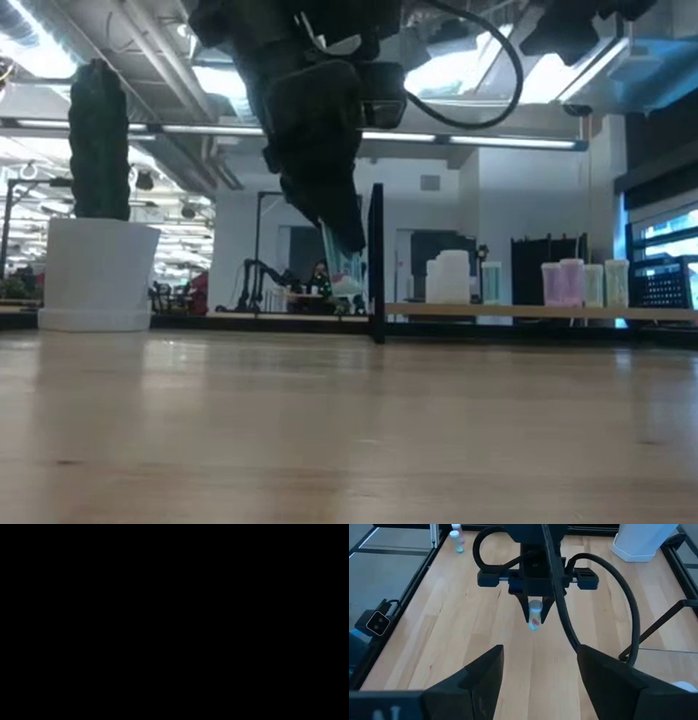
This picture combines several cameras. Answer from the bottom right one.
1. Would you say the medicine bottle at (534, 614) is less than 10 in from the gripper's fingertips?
yep
